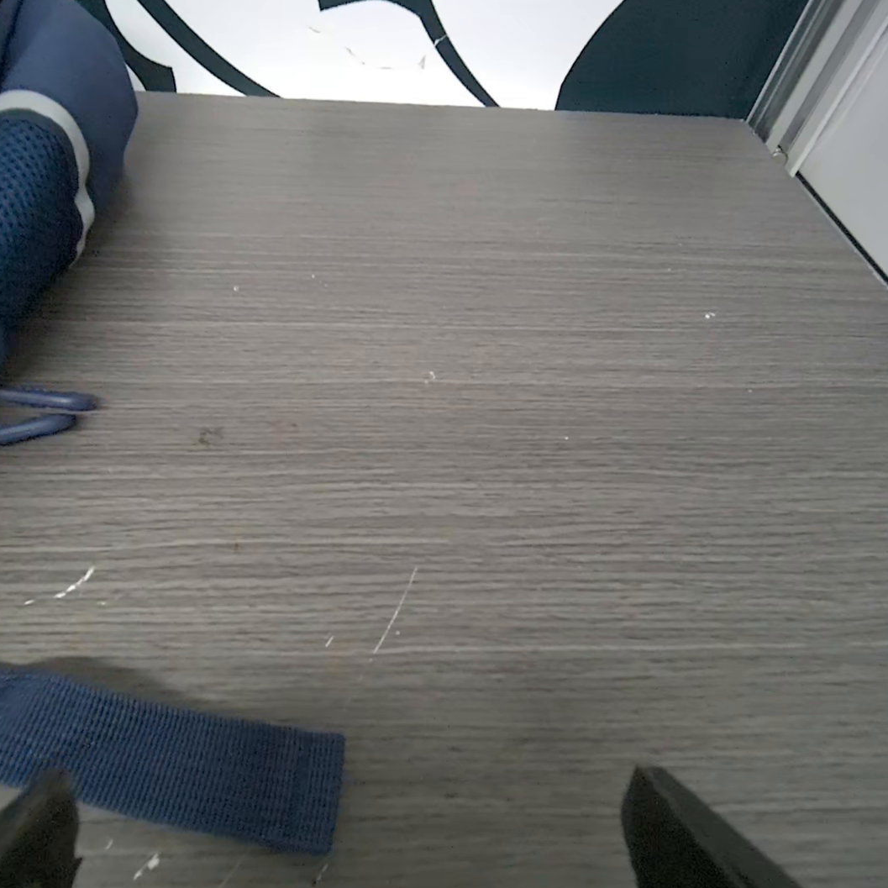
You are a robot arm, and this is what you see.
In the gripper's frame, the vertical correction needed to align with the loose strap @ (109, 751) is 2.9 cm down.
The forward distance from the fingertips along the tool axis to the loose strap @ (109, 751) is 3.0 cm.
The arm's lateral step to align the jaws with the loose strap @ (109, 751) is 6.3 cm left.
